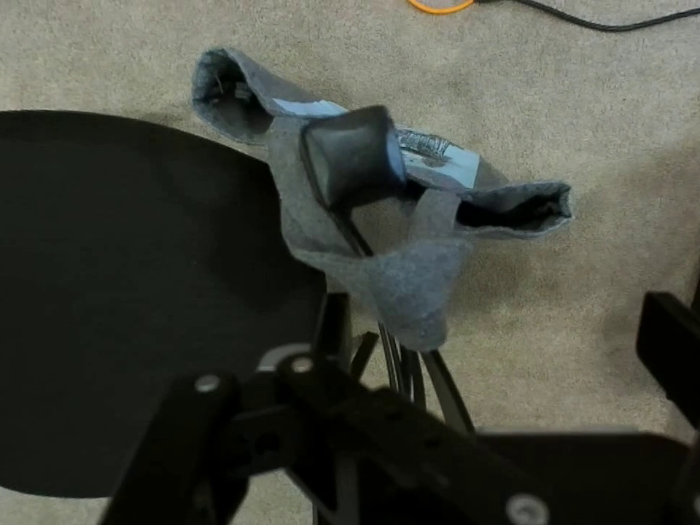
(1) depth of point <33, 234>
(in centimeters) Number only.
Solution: 60.4
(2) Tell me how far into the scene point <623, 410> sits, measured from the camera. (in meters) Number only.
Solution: 1.094
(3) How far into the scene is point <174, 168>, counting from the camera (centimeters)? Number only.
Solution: 59.5
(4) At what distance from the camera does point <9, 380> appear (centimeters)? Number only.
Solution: 64.3
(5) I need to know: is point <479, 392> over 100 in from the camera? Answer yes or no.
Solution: No.
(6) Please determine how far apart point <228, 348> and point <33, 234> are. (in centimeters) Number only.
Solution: 23.6
